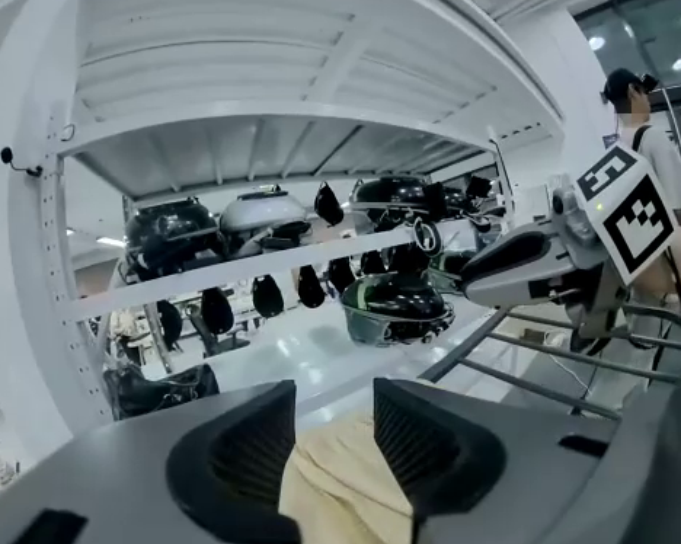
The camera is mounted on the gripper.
For the spot at (205,172) and the spot at (191,165), how much farther from the camera is the first? Roughly is fine.
Answer:
Roughly 11 cm farther from the camera.
How do the spot at (165,92) and the spot at (454,88) compare, which is closer to the camera?
Answer:
Looks like the spot at (165,92).
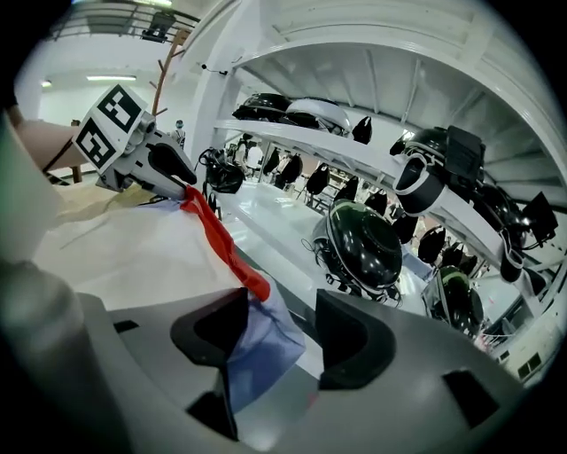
For the spot at (258,181) and the spot at (239,190), how much farther from the camera is the first? Roughly is fine.
Answer:
Roughly 40 cm farther from the camera.
How do the spot at (165,174) and the spot at (318,117) compare, which is closer to the camera?
Answer:
Looks like the spot at (165,174).
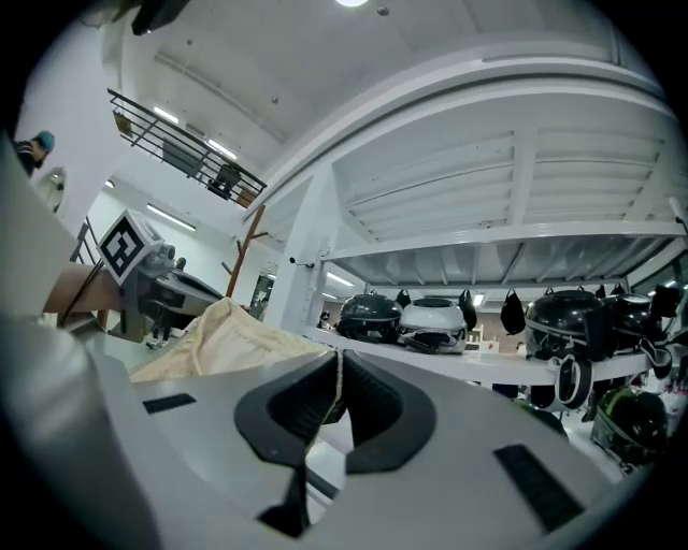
For the spot at (286,288) and the spot at (241,260), how much farther from the camera is the first? Roughly is fine.
Answer:
Roughly 14 cm farther from the camera.
How do the spot at (341,256) and the spot at (319,127) compare, which is closer to the camera?
Answer:
Looks like the spot at (341,256).
